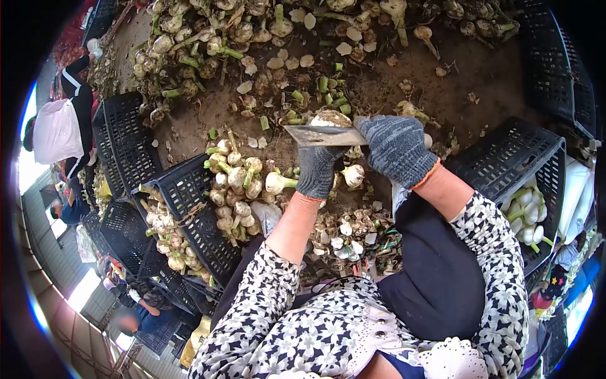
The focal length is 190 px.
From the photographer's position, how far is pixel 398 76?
37.4 centimetres

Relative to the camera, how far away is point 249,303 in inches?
8.70

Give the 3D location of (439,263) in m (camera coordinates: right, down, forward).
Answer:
(0.157, 0.092, 0.198)

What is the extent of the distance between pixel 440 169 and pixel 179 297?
5.900 ft

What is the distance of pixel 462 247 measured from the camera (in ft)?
0.652

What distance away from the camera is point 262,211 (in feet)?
1.913

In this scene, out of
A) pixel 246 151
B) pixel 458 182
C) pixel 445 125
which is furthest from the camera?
pixel 246 151

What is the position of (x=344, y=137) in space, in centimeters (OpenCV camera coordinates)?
(3.4, -6.3, 22.1)

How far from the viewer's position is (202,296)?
2.891 feet

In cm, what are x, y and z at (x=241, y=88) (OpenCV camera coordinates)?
(-20.4, -28.1, 44.9)

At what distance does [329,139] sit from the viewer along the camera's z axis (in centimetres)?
21.0

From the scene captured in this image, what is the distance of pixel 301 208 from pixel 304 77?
320 mm

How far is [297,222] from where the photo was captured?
0.283 meters

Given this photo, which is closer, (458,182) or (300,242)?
(458,182)

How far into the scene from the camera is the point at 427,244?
0.240m

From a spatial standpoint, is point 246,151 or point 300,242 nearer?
point 300,242

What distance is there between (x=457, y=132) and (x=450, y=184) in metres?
0.326

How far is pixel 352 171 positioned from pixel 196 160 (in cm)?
47.4

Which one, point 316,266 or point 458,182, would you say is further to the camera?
point 316,266

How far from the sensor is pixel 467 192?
196 millimetres

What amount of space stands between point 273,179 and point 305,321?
382 mm

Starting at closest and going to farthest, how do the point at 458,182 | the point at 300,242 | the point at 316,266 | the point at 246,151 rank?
the point at 458,182 < the point at 300,242 < the point at 246,151 < the point at 316,266

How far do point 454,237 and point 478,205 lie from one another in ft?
0.193
